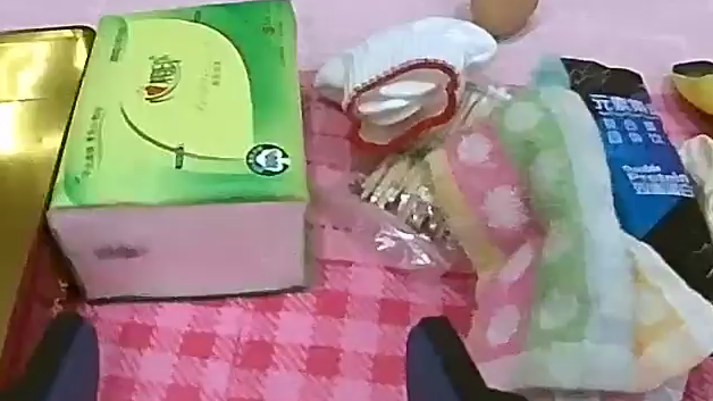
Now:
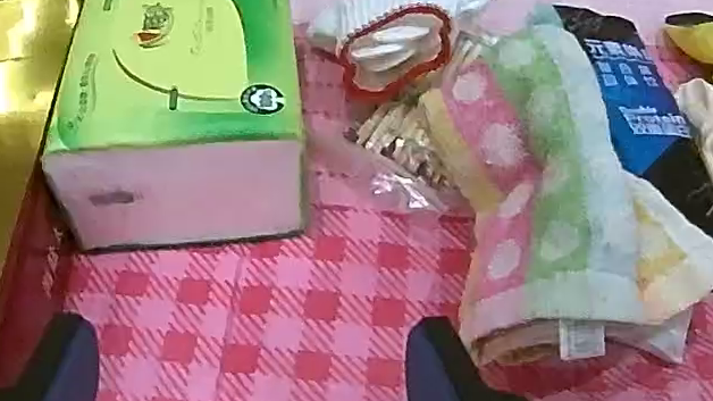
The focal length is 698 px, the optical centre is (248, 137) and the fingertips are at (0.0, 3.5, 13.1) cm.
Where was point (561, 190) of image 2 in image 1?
[562, 258]
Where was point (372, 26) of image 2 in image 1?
[379, 80]
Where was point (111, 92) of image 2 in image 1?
[117, 148]
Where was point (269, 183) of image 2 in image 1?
[273, 241]
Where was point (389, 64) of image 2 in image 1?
[395, 118]
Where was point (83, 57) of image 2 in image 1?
[90, 110]
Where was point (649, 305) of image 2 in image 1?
[645, 370]
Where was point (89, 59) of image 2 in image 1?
[95, 113]
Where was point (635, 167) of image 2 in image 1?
[636, 230]
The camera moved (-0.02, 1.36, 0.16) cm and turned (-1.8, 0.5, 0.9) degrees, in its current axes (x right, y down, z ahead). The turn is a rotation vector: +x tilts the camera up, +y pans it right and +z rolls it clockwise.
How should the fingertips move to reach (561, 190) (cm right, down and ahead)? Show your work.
Same point in image 1: (562, 258)
Lens distortion: too large to triangulate
Depth by eye ~ 20.4 cm
Right of the camera ~ 9.9 cm
Down from the camera ~ 1.7 cm
From the fingertips = (right, down, depth) - fingertips = (9.9, 1.7, 20.4) - (0.0, 3.5, 13.1) = (9.9, -1.8, 7.3) cm
Is that point where the fingertips would close? no
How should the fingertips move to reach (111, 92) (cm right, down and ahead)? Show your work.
Same point in image 1: (117, 148)
Lens distortion: small
With the camera's turn undone = (117, 148) rotated by (1.8, -0.5, -0.9) degrees = (111, 128)
Shift in y = 128 - 92 = 36 px
Pixels from centre = 128 - 137 = -9 px
Depth = (focal length * move down - pixels from centre * move ahead) / shift = (698 * 1.36 - (-9) * 0.16) / 36 = (949.28 - (-1.44)) / 36 = 950.72 / 36 = 26.4 cm
Right of the camera = (x - centre x) * depth / focal length = (111 - 248) * 26.4 / 698 = -5.2 cm
Down from the camera = (y - centre y) * depth / focal length = (92 - 137) * 26.4 / 698 = -1.7 cm
From the fingertips = (right, down, depth) - fingertips = (-5.2, -1.7, 26.4) - (0.0, 3.5, 13.1) = (-5.2, -5.2, 13.3) cm
Is that point where the fingertips would close? no
